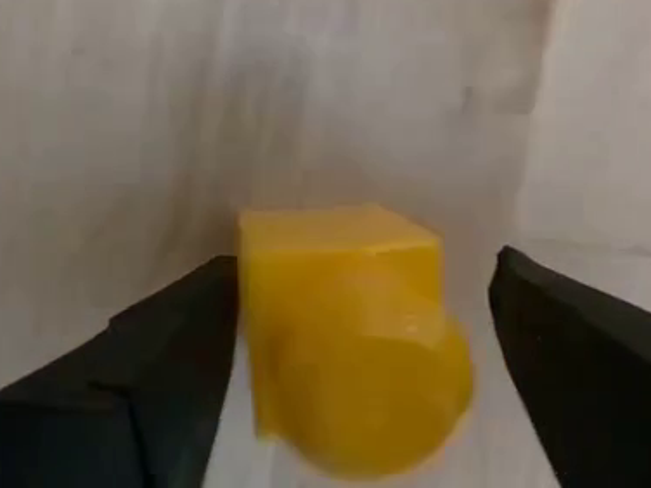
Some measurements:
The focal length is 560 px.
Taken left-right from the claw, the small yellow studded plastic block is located 0.3 cm left.
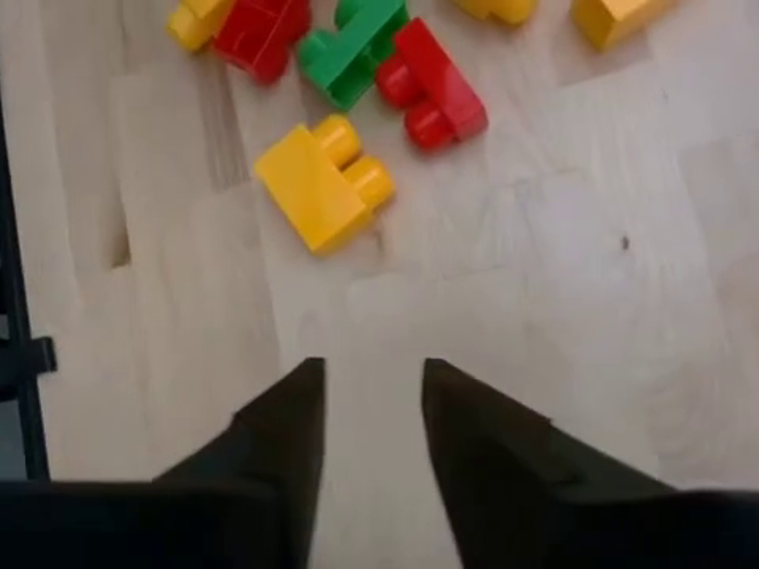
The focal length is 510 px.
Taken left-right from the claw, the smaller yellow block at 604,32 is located 12.9 cm right.
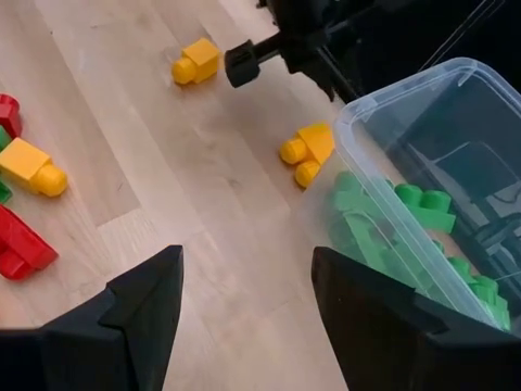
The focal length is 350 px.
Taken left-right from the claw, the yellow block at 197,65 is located 3.7 cm left.
